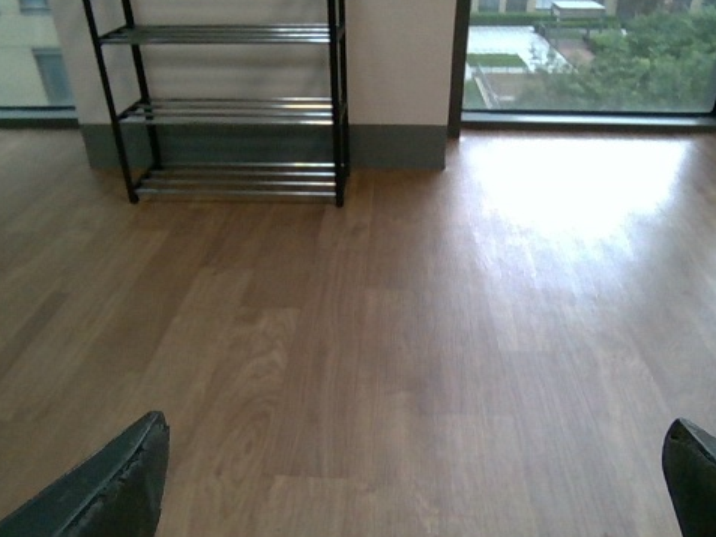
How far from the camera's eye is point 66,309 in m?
1.021

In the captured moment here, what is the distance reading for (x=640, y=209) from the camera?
1353 millimetres

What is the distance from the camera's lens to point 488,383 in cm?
84.2

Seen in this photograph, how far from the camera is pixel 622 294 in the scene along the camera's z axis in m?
1.041

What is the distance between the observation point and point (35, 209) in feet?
4.522

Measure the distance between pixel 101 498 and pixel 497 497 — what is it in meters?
0.672

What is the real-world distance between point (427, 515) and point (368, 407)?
183 millimetres

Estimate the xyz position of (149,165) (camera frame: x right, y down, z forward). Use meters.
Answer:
(-0.551, -0.270, 1.604)

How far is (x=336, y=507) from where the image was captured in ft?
2.184

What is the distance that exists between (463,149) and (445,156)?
0.099m

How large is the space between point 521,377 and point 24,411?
692 mm

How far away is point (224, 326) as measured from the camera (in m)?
0.972

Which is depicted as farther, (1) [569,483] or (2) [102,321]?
(2) [102,321]

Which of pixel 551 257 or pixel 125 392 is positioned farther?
pixel 551 257

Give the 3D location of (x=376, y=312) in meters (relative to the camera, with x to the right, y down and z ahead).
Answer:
(0.031, 0.075, 1.001)

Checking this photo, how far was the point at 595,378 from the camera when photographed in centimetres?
84.9

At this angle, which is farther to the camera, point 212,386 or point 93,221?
point 93,221
